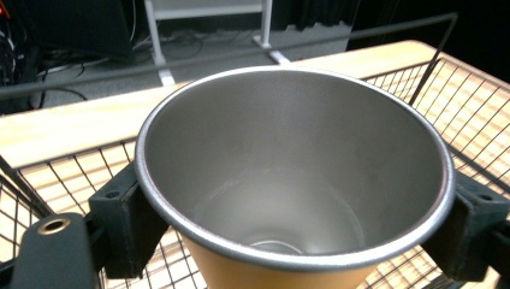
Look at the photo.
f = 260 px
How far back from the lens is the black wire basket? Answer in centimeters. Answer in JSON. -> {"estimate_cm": 34.0}
